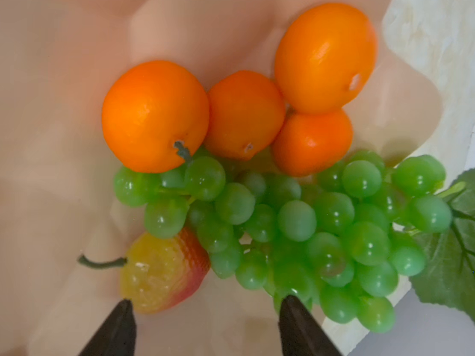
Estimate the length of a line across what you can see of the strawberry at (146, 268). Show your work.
Physical size ≈ 3.5 cm
Opposite edges: (136, 240), (162, 310)
Size in pixels = √((162 − 136)² + (310 − 240)²) = 75 px
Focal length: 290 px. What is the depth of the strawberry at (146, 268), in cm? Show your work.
Depth = focal length × physical size ÷ size in pixels = 290 × 3.5 ÷ 75 = 13.5 cm
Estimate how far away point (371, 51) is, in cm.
11.7
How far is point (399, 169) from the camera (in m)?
0.157
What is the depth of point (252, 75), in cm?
12.8
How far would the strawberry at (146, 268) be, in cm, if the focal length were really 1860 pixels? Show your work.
Depth = focal length × physical size ÷ size in pixels = 1860 × 3.5 ÷ 75 = 86.8 cm
